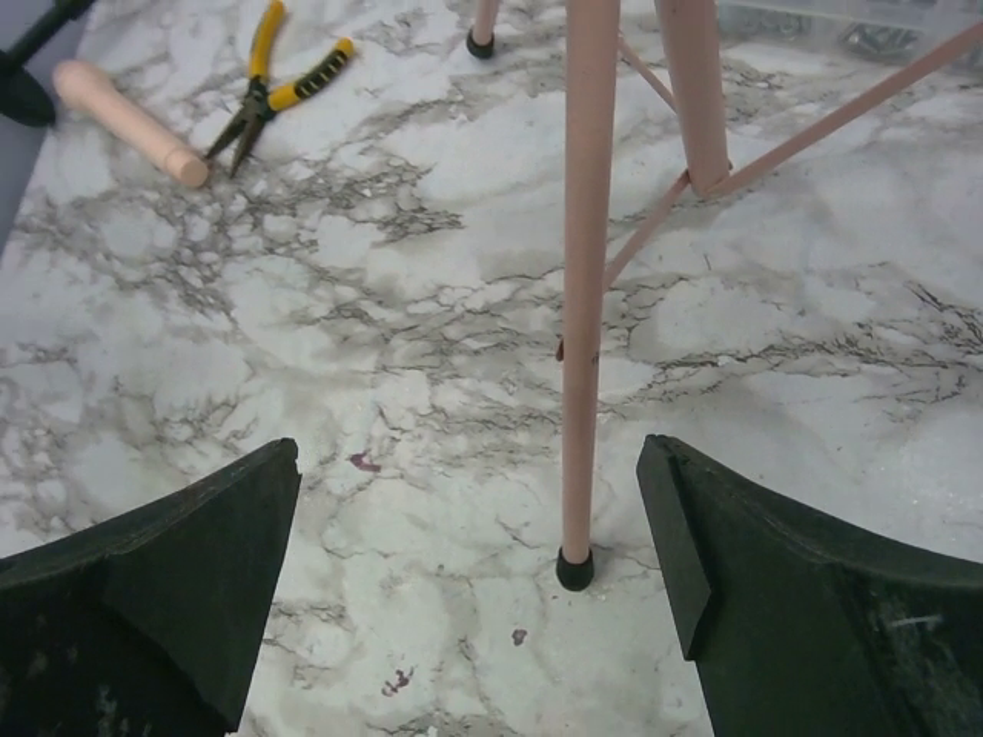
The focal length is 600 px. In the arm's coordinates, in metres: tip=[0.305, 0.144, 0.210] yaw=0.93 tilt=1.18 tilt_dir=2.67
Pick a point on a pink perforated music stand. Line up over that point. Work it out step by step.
Pink perforated music stand: pixel (691, 39)
Going straight down, the gripper lands at: (631, 501)
Offset right in the picture: about 0.063 m
Offset up in the picture: about 0.130 m
Picture right, in the arm's axes = (cos(yaw), sin(yaw)) = (cos(0.93), sin(0.93)) = (0.598, 0.802)
Picture up, in the arm's axes = (-sin(yaw), cos(yaw)) = (-0.802, 0.598)
Move = offset right * picture right + offset up * picture up = 0.063 * (0.598, 0.802) + 0.130 * (-0.802, 0.598) = (-0.067, 0.128) m
Target = tip + move = (0.305, 0.144) + (-0.067, 0.128) = (0.238, 0.272) m
Distance to move = sqrt((-0.067)^2 + 0.128^2) = 0.144 m
Lined up before moving (within 0.02 m)? 0.144 >= 0.02, so no
